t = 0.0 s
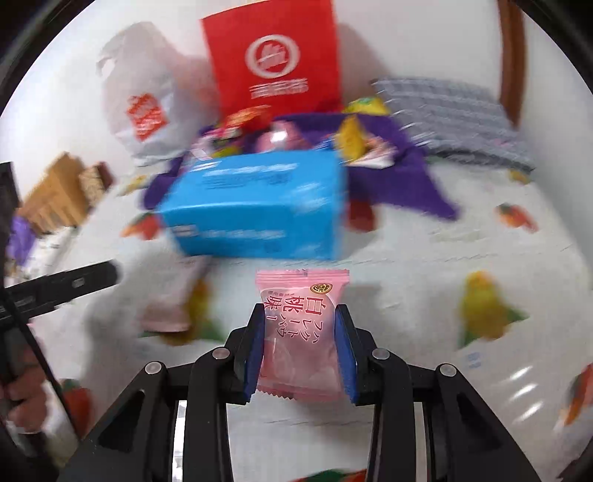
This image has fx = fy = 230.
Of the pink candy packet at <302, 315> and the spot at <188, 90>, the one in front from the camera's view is the pink candy packet at <302, 315>.
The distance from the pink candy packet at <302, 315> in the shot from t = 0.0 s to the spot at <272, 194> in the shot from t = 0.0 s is 9 cm.
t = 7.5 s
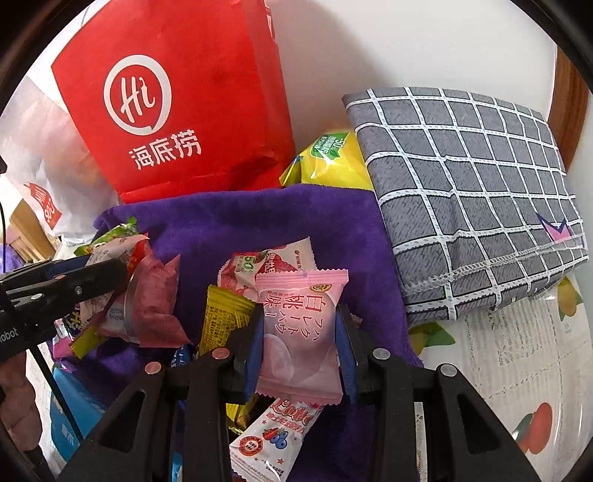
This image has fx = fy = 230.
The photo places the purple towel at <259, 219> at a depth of 20 cm.
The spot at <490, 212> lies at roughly 15 cm from the camera.
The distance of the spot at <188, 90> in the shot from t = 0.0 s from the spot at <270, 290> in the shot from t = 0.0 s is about 43 cm.
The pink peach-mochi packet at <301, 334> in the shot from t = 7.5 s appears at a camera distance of 11 cm.
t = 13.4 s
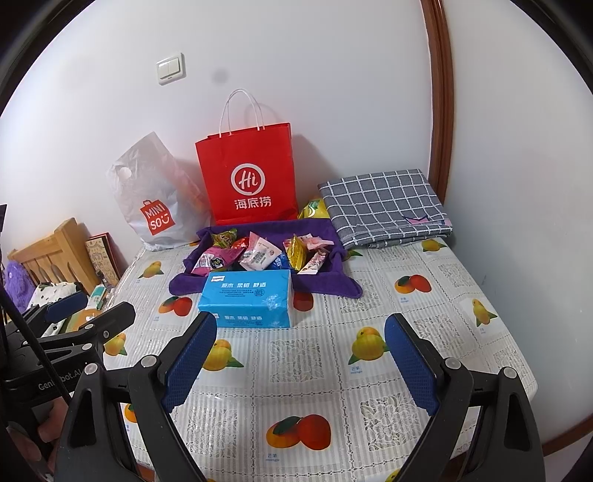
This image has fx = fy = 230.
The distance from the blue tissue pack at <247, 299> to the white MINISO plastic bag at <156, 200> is 38 cm.
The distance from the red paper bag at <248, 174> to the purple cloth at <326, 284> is 32 cm.
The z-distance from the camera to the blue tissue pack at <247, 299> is 35 cm.
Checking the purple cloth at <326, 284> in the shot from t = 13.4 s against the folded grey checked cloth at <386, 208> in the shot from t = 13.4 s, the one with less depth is the purple cloth.
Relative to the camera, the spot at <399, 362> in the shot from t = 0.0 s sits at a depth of 7 cm.
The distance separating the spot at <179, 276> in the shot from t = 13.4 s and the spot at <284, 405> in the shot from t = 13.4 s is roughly 33 cm.
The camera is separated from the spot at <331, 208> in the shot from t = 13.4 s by 57 cm.
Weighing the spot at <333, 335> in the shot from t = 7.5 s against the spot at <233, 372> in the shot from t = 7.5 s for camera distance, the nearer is the spot at <233, 372> in the shot from t = 7.5 s.
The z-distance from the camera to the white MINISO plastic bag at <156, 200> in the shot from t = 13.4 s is 49 cm.
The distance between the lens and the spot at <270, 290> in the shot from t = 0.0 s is 13 cm.
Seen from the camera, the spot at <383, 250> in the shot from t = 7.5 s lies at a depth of 15 cm.
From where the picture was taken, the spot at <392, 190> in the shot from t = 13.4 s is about 61 cm away.
